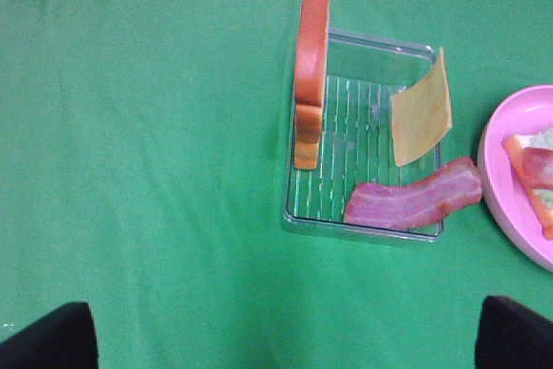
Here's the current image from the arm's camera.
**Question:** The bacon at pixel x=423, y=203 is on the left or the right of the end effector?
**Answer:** That's right.

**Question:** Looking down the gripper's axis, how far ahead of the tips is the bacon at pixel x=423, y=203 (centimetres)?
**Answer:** Still 28.3 centimetres.

